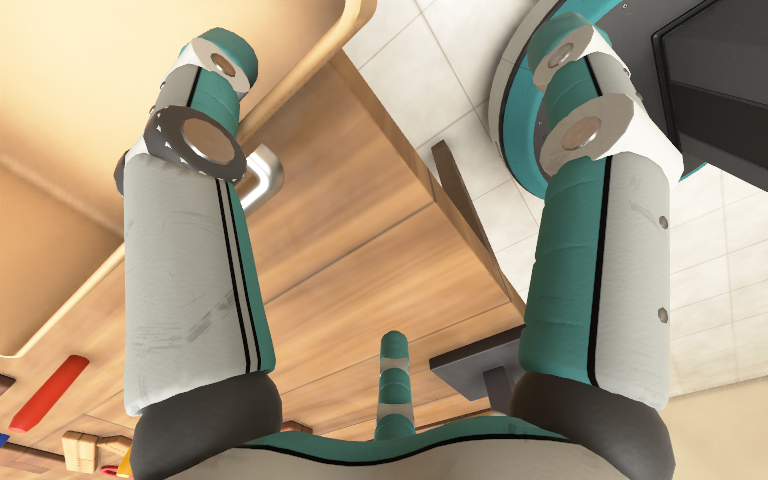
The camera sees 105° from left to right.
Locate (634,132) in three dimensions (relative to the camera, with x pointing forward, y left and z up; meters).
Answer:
(0.049, -0.042, 0.018)

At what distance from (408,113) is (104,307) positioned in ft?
2.867

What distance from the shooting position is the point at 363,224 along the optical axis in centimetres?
23.2

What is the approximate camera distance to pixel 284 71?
153 millimetres

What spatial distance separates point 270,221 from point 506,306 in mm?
232

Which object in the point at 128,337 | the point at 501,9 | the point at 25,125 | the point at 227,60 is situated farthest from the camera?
the point at 501,9

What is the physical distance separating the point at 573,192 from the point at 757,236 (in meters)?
1.905

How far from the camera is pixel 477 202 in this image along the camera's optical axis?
3.734ft

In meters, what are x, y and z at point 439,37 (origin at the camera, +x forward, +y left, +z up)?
(0.815, -0.153, 0.560)

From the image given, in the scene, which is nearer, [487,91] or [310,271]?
[310,271]

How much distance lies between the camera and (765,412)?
1807mm

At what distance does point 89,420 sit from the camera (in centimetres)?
48.5

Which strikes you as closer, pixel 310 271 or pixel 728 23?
pixel 310 271

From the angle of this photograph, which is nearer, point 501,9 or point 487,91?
point 501,9

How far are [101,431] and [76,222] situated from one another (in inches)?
21.54

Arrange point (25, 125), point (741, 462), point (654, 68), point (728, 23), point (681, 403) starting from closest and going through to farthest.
point (25, 125) < point (728, 23) < point (654, 68) < point (741, 462) < point (681, 403)

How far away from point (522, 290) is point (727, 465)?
5.912 feet

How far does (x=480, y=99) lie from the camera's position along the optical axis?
91.1cm

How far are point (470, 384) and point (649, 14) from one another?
2.525 feet

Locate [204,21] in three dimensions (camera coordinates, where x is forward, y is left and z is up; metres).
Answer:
(0.140, 0.085, 0.104)

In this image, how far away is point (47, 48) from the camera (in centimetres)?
14.8

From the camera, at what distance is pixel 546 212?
5.6 centimetres

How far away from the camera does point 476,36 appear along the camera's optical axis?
0.813 metres
